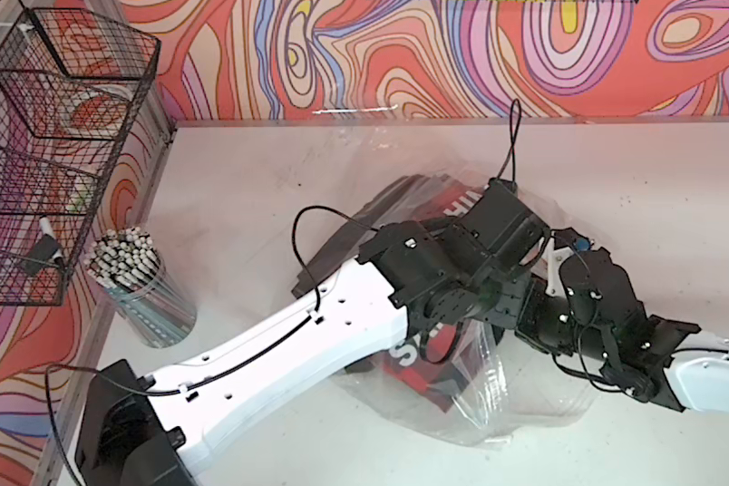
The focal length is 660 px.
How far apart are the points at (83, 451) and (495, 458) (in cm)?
52.4
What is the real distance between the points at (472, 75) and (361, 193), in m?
0.311
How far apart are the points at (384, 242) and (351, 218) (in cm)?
50.1
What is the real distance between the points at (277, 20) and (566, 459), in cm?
80.4
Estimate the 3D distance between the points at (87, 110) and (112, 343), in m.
0.334
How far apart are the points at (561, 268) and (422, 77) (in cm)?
60.0
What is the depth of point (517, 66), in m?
1.188
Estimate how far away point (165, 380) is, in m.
0.438
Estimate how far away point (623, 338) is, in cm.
67.8
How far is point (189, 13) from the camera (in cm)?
109.5
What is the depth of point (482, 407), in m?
0.758
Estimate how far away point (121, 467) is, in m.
0.452
